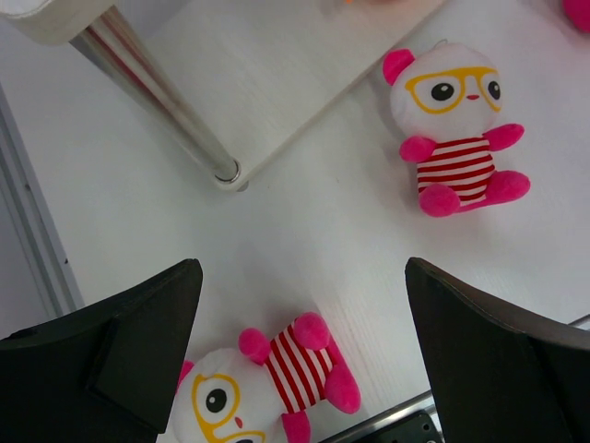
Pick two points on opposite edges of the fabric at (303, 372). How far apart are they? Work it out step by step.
True span ≈ 7.9 cm
Edge pixels: (283, 331), (318, 401)
Span in the image = √((318 − 283)² + (401 − 331)²) = 78 px
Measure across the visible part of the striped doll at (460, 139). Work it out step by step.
True span ≈ 18.3 cm
Edge pixels: (441, 44), (475, 208)
Span in the image = √((475 − 441)² + (208 − 44)²) = 167 px
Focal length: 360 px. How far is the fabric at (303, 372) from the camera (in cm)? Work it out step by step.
Distance = focal length × true span ÷ span in the image = 360 × 7.9 ÷ 78 = 36.5 cm
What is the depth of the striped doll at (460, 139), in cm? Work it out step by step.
Distance = focal length × true span ÷ span in the image = 360 × 18.3 ÷ 167 = 39.4 cm
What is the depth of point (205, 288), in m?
0.440
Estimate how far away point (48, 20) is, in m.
0.115
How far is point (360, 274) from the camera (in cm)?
43.6
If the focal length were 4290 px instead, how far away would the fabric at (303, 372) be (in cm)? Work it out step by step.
Distance = focal length × true span ÷ span in the image = 4290 × 7.9 ÷ 78 = 434.5 cm
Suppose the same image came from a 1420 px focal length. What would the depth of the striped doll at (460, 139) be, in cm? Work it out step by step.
Distance = focal length × true span ÷ span in the image = 1420 × 18.3 ÷ 167 = 155.6 cm
